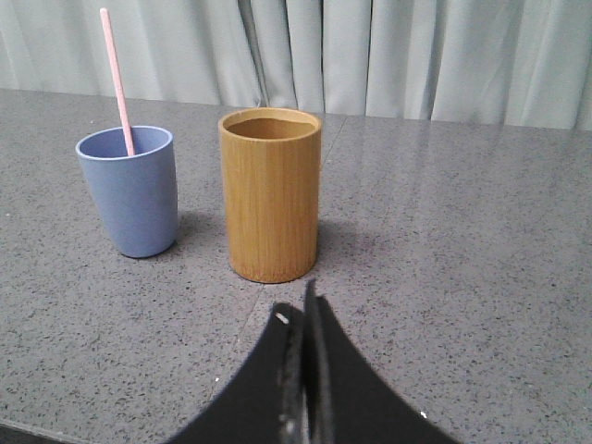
measured depth of the surface at (562, 204):
50.8cm
dist the surface at (146, 17) to the surface at (131, 228):
53.6cm
farther item, the surface at (146, 17) vs the surface at (131, 228):
the surface at (146, 17)
the surface at (562, 204) distance from the surface at (135, 186):
44.8cm
the surface at (489, 327) camera range:
34.4cm
line length the surface at (172, 188) to the surface at (251, 346):
16.5cm
the surface at (172, 188)/the surface at (251, 346) farther from lens:
the surface at (172, 188)
depth to the surface at (135, 186):
37.8cm
